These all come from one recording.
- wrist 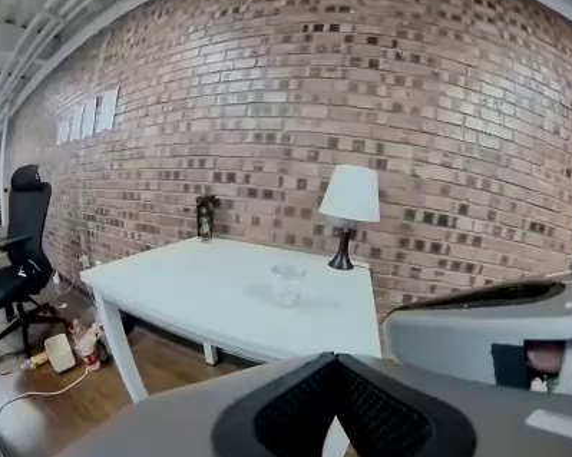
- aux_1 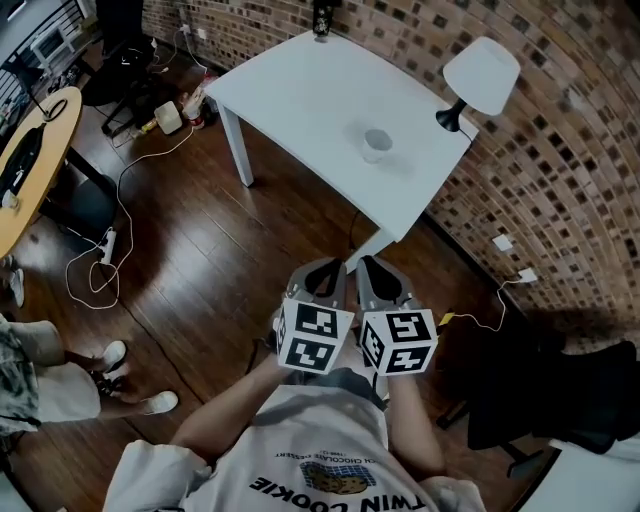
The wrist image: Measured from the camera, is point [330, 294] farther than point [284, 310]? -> yes
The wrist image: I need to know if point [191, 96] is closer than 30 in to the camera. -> no
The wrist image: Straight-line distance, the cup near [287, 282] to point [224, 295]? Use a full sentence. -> Taking depth into account, the cup near [287, 282] and point [224, 295] are 6.9 in apart.
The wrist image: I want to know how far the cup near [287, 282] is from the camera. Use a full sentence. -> The camera is separated from the cup near [287, 282] by 17.6 in.
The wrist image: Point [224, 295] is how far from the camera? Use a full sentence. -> Point [224, 295] sits 20.3 in from the camera.
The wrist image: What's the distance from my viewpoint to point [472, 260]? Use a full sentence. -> In camera coordinates, point [472, 260] has a depth of 28.0 in.
